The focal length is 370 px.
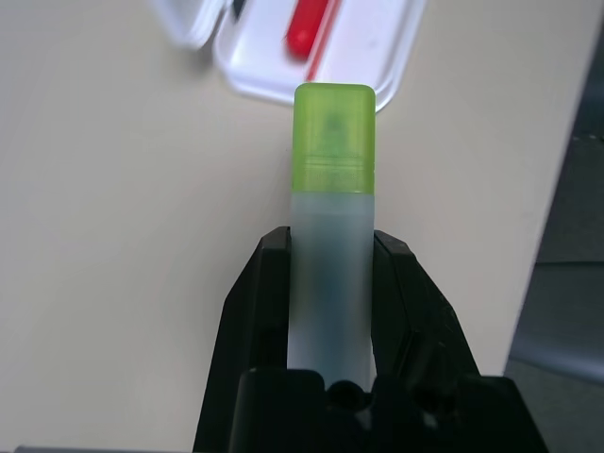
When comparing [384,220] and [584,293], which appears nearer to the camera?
[384,220]

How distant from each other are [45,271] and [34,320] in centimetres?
2.4

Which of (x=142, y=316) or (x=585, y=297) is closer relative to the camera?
(x=142, y=316)

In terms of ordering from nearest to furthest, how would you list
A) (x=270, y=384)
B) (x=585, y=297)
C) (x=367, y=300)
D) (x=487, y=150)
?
(x=270, y=384)
(x=367, y=300)
(x=487, y=150)
(x=585, y=297)

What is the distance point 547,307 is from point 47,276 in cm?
34.6

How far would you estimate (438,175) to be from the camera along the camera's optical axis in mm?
165

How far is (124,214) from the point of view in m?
0.186

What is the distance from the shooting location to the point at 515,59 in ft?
0.557

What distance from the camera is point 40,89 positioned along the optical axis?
21.1 cm

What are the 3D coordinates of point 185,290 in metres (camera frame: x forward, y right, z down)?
(0.172, -0.054, 0.030)

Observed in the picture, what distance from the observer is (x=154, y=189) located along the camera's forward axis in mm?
186

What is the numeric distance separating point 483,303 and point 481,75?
0.104 meters

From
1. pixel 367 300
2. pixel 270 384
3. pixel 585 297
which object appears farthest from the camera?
pixel 585 297

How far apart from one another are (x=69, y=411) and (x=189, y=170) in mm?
126

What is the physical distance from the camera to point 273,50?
0.186 meters

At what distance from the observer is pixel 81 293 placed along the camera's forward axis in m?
0.181

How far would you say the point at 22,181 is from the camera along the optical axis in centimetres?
20.1

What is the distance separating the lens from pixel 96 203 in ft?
0.625

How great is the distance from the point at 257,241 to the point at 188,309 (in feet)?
0.144

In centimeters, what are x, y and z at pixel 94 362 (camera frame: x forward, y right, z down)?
(17.3, -9.7, 6.4)

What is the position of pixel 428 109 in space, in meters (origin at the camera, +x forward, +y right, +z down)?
(0.172, 0.059, -0.054)

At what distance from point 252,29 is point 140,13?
0.233ft
